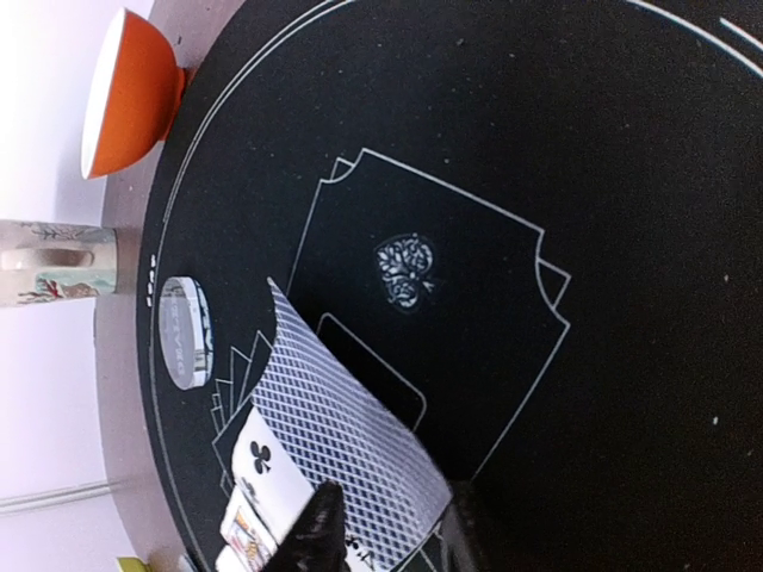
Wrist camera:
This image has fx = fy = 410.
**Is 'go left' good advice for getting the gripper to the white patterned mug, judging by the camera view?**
yes

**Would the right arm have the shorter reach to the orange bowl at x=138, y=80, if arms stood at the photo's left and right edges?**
no

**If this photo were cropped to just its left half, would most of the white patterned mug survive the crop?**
yes

